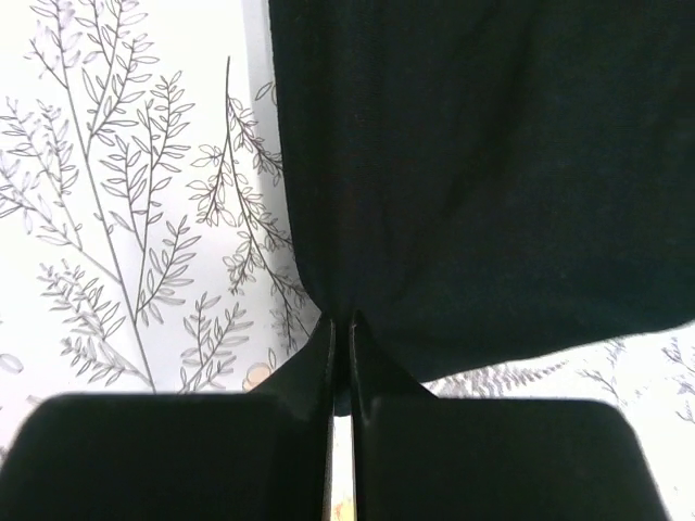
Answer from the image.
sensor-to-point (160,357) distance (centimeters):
15.4
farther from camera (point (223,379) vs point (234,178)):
point (223,379)
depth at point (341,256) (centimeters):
15.0
